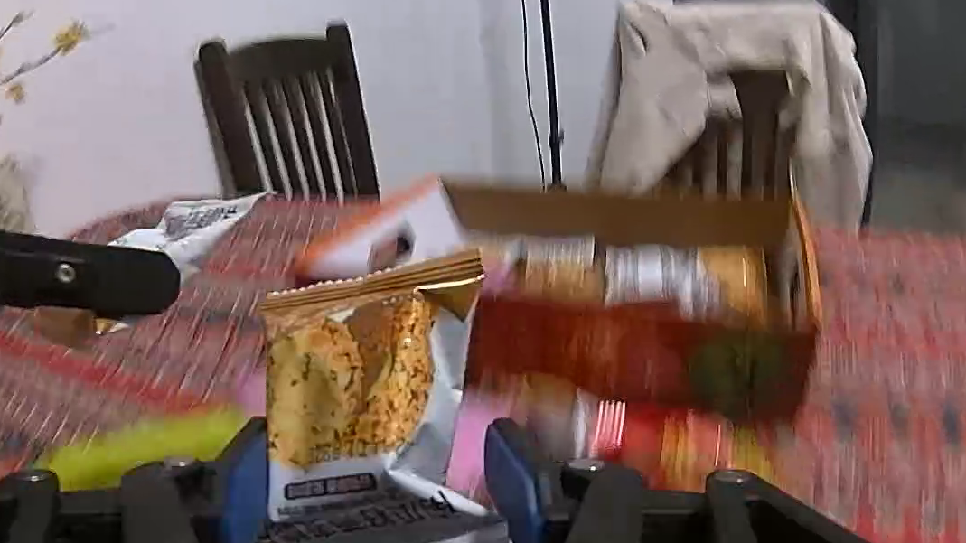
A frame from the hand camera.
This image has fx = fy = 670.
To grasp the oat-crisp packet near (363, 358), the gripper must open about 0.040 m.
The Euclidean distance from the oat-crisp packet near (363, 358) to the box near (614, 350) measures 0.240 m.
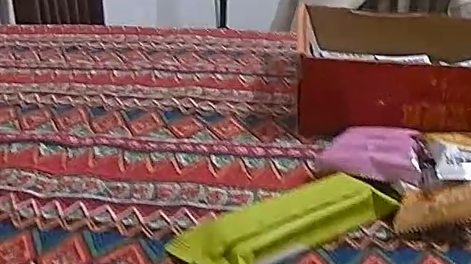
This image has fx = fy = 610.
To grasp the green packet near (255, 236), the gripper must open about 0.036 m.
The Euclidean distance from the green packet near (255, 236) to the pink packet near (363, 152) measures 0.126 m.
